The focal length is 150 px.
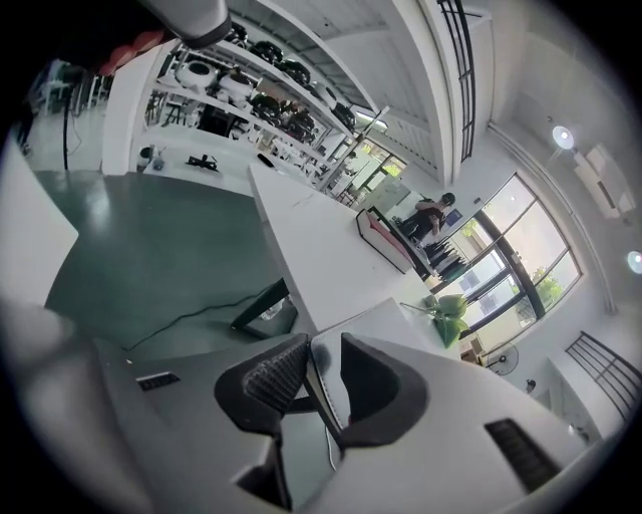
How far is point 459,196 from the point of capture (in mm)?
3132

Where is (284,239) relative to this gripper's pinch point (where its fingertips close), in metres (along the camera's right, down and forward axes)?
(-0.050, -0.078, 0.093)

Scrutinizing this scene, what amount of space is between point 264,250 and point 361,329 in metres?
1.134

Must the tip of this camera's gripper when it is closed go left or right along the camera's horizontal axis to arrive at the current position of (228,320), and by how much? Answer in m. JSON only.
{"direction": "left", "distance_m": 0.502}

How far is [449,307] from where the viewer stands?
36.7cm

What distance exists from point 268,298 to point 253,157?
1.687m

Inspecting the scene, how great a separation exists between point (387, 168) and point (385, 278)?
5725mm

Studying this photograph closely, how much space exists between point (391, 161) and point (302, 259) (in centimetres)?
596.6

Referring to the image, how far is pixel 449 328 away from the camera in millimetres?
348

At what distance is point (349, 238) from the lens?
36.7 cm

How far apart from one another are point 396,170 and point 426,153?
1363mm

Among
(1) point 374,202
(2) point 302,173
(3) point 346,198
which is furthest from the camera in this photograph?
(3) point 346,198

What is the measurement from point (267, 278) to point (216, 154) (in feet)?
4.098

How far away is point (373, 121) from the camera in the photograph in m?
1.384

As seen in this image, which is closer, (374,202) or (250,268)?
(250,268)

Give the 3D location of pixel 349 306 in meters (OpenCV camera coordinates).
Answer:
(0.031, 0.066, 0.199)

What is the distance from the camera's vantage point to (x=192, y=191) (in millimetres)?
1002

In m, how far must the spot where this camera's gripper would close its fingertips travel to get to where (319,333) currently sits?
0.043

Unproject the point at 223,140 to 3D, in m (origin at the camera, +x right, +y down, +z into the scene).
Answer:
(-1.153, -1.315, 1.249)

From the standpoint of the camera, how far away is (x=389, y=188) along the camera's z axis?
163.46 inches

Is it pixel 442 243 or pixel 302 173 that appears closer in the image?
pixel 302 173

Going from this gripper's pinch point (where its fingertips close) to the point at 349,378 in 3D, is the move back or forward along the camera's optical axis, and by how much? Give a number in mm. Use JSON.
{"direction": "back", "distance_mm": 30}

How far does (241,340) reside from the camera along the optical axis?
650 mm

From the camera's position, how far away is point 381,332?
0.194m

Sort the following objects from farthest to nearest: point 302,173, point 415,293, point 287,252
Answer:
point 302,173 > point 415,293 > point 287,252

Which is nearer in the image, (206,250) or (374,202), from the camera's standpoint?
(206,250)

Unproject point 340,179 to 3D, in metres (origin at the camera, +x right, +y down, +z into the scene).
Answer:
(0.519, -2.882, 5.206)
